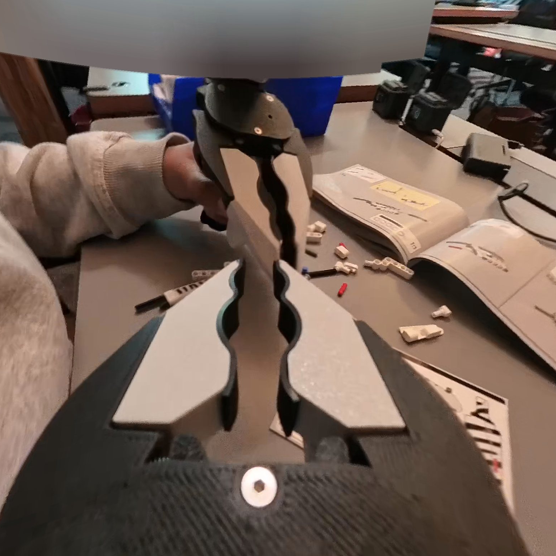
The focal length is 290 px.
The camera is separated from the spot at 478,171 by four hundred eighty-five millimetres.
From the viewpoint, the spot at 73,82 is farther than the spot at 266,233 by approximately one thousand five hundred sixty-seven millimetres.
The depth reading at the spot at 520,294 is two hundred seventy-three millimetres.
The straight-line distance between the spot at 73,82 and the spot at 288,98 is two thousand forty-four millimetres.
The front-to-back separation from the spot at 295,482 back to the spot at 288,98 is four hundred twenty-two millimetres.
